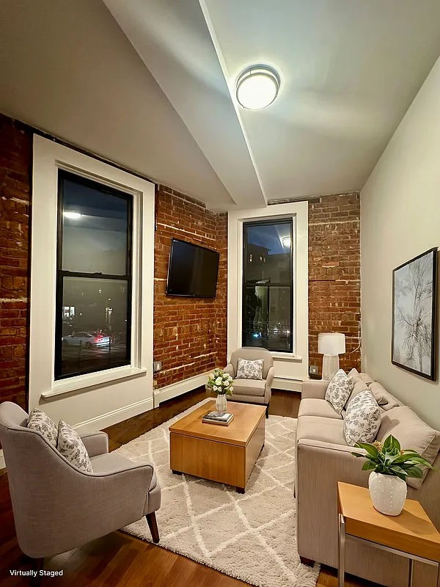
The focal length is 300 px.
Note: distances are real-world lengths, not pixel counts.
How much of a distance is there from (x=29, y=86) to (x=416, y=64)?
9.50 feet

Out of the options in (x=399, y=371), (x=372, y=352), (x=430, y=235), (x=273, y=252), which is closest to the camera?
(x=430, y=235)

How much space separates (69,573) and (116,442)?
1610 millimetres

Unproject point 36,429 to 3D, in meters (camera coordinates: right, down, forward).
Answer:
(-0.96, 0.71, 1.57)

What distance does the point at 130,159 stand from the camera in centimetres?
373

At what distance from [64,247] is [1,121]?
4.20ft

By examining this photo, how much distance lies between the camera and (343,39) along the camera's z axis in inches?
75.5

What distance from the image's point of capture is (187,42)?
1858 millimetres

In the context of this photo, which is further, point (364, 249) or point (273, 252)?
point (273, 252)

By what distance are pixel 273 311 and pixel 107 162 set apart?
349 cm

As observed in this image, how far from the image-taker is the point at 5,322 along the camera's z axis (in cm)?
278

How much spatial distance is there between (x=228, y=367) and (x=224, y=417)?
65.0 inches

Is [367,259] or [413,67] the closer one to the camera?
[413,67]

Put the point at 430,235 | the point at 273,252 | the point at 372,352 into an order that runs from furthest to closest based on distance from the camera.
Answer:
the point at 273,252, the point at 372,352, the point at 430,235

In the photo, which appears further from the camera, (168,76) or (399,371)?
(399,371)

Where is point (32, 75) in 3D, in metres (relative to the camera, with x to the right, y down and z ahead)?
(-1.40, -1.63, 2.25)

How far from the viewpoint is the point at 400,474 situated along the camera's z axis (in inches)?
53.9

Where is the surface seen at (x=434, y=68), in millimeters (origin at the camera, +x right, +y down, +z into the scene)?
(1492, -1563, 2088)

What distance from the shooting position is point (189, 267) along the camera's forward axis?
195 inches

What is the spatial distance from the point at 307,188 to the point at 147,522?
14.9 ft

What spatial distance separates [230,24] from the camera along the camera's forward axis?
181 centimetres

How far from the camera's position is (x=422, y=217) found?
2.24m

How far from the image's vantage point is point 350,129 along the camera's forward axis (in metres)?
2.95
